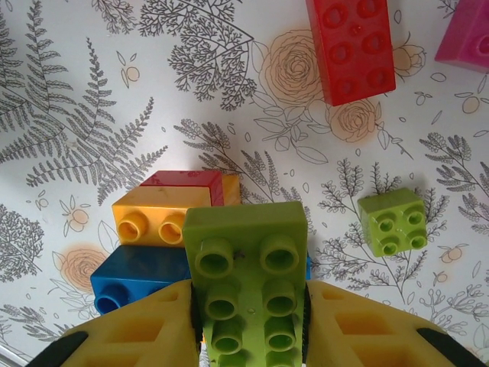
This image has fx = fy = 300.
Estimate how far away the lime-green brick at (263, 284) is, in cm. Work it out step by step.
Actual span ≈ 3.0 cm
Opposite edges: (193, 284), (305, 284)
Span in the image = 305 - 193 = 112 px
Depth = focal length · actual span / span in the image = 300 · 3.0 / 112 = 8.0 cm
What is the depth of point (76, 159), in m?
0.181
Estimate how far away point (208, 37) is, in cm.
15.6
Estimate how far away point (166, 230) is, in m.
0.105
